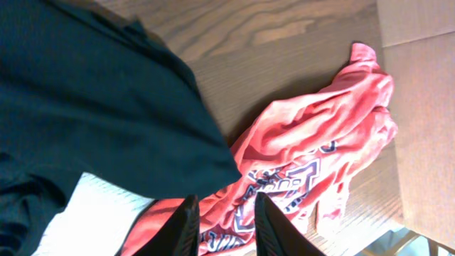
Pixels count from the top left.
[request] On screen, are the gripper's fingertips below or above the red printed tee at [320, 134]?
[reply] Below.
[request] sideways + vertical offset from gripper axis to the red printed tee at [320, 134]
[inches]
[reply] 5.8 in to the right; 3.5 in down.
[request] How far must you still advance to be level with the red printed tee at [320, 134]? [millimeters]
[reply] 255 mm.
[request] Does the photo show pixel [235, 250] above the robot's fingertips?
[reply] No.
